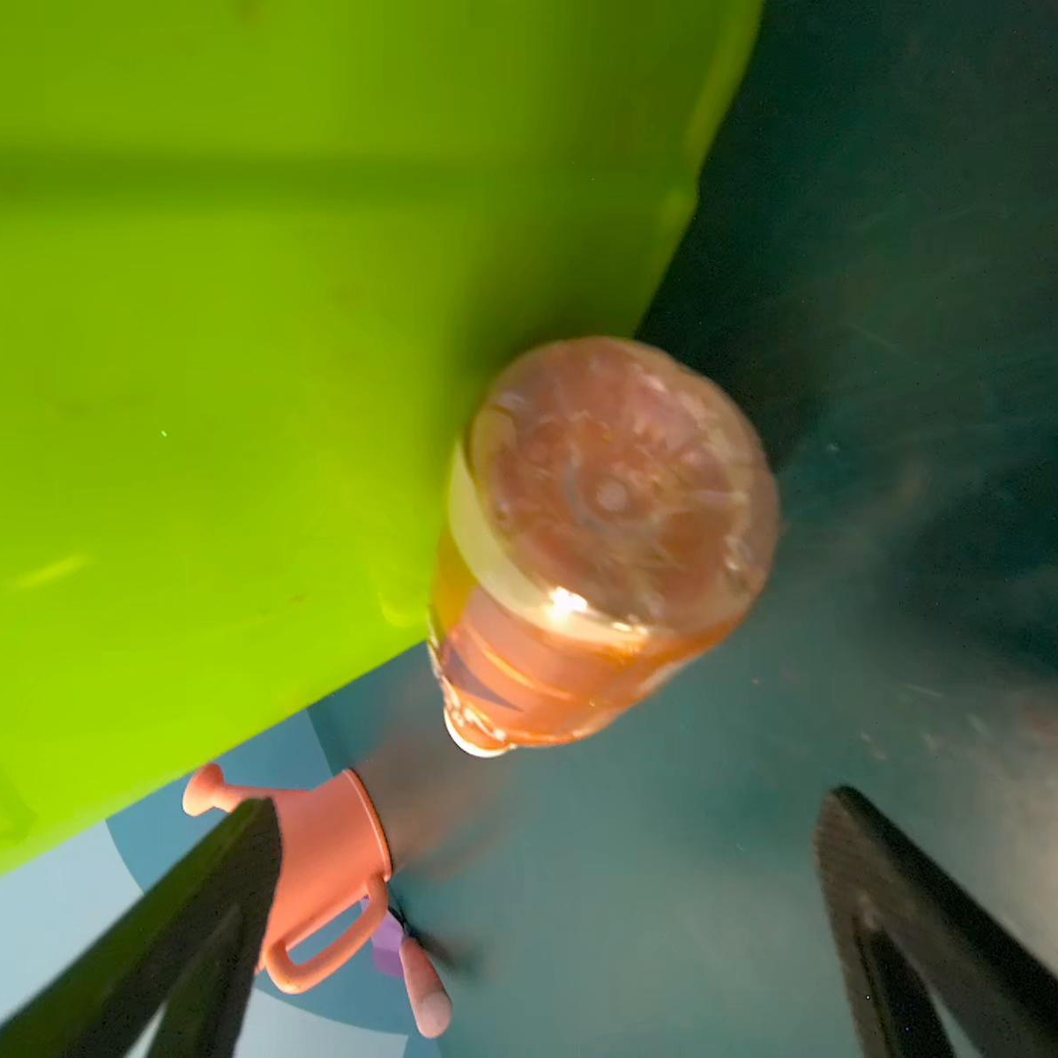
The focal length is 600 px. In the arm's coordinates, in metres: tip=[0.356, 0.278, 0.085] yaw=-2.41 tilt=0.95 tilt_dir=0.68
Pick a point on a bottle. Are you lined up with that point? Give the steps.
Bottle: at (606, 550)
Spot straight below the gripper: (783, 643)
Offset right in the picture: about -0.006 m
Offset up in the picture: about 0.036 m
Picture right, in the arm's axes = (cos(yaw), sin(yaw)) = (cos(-2.41), sin(-2.41)) = (-0.744, -0.668)
Picture up, in the arm's axes = (-sin(yaw), cos(yaw)) = (0.668, -0.744)
Move = offset right * picture right + offset up * picture up = -0.006 * (-0.744, -0.668) + 0.036 * (0.668, -0.744) = (0.029, -0.023) m
Target = tip + move = (0.356, 0.278) + (0.029, -0.023) = (0.385, 0.255) m
Length of the move = sqrt(0.029^2 + (-0.023)^2) = 0.037 m
Lined up (within 0.02 m)? 0.037 >= 0.02, so no
